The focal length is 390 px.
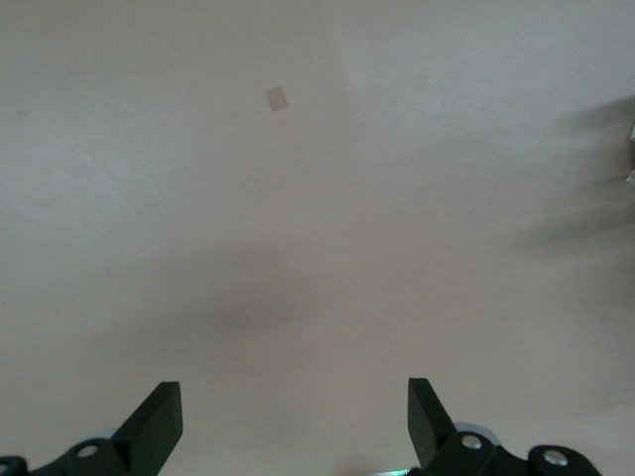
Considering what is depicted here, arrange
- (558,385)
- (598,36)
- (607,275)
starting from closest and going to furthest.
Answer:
(598,36), (607,275), (558,385)

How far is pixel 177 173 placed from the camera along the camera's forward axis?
551mm

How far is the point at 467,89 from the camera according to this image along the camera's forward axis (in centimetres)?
52.0

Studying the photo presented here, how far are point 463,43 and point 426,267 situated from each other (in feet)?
1.022

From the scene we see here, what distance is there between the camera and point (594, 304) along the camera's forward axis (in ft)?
1.905

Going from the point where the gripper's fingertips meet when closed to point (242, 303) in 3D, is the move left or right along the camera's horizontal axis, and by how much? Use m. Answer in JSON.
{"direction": "left", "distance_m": 0.110}

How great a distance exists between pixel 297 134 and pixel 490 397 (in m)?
0.512

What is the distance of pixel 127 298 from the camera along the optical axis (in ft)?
1.946

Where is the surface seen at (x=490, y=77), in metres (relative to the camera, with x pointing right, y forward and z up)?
(0.230, 0.516, 0.223)

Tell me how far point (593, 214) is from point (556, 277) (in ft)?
0.341

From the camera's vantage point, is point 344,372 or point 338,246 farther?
point 344,372

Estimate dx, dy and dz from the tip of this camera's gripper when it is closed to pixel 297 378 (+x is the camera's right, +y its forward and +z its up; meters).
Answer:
(-0.027, 0.452, -0.156)

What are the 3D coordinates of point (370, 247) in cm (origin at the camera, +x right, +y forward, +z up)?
(7.4, 56.9, -0.8)

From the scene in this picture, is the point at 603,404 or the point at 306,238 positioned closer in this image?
the point at 306,238

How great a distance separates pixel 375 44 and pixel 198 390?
58.5 centimetres

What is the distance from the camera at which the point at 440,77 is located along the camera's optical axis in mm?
518

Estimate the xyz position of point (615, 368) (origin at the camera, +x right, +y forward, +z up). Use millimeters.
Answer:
(466, 602, -199)

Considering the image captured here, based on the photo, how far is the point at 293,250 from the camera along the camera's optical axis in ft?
1.878

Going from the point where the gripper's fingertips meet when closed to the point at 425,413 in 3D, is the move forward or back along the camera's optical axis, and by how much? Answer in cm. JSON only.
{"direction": "back", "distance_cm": 4.1}

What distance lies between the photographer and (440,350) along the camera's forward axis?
23.70 inches

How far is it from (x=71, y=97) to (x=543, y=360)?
0.803 meters

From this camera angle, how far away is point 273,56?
1.694 ft

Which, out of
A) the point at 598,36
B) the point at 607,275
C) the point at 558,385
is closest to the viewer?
the point at 598,36

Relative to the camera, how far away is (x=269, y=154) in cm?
54.4

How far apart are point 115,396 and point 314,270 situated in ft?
1.295

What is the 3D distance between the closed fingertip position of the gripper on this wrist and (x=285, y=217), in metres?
0.412

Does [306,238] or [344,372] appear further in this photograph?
[344,372]
